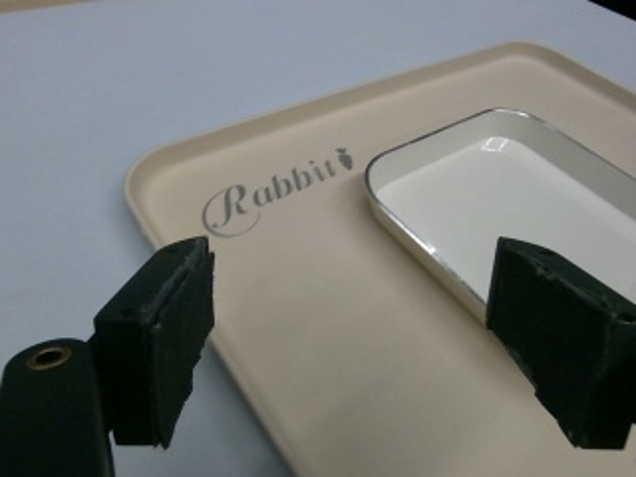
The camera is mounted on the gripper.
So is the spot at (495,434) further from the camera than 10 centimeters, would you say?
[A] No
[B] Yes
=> B
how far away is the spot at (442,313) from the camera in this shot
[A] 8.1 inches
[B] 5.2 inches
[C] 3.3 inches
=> A
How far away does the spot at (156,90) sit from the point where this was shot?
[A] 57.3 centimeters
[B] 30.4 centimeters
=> B
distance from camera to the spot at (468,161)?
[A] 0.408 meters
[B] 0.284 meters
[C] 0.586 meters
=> B
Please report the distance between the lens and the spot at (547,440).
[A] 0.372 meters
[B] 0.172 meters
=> B
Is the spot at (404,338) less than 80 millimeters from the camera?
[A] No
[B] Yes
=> A
